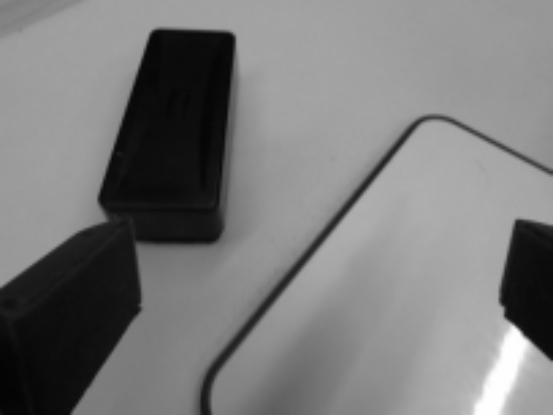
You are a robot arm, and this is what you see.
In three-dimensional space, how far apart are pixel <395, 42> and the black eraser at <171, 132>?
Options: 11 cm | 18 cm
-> 18 cm
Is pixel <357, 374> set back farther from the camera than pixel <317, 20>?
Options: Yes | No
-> No
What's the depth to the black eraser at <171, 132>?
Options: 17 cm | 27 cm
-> 17 cm
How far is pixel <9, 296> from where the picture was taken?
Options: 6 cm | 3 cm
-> 6 cm
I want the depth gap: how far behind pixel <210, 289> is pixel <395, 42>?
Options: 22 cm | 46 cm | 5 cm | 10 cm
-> 10 cm
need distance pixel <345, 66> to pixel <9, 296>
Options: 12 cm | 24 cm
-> 24 cm
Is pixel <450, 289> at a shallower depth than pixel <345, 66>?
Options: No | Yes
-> Yes
